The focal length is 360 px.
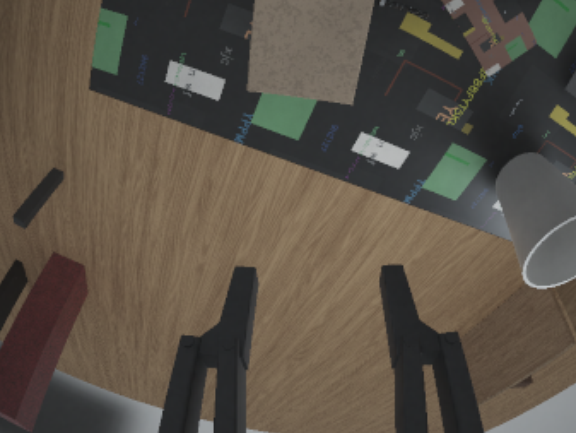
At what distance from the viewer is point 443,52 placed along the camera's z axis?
0.781ft

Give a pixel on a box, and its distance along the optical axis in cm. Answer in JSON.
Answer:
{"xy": [311, 17], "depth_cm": 16.3}

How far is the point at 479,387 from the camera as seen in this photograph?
6.127 ft

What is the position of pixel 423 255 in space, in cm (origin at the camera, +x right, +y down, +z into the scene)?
(64.1, 19.9, 165.9)

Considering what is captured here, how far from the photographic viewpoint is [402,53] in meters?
0.24

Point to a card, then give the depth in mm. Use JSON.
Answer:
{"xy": [487, 14], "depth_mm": 212}

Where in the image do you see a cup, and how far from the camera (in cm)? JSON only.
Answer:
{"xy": [542, 211], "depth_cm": 23.3}

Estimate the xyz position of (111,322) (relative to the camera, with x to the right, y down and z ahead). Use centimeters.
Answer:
(-127.7, 79.3, 238.0)

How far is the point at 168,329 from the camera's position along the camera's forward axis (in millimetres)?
2320

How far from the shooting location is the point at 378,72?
0.26 meters

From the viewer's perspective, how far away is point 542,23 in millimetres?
208

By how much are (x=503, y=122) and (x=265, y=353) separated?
240.7cm

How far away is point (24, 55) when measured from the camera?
3.610 feet

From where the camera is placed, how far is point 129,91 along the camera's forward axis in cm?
28.0

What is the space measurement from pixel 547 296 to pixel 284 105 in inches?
78.89

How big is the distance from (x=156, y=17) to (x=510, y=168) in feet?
1.09
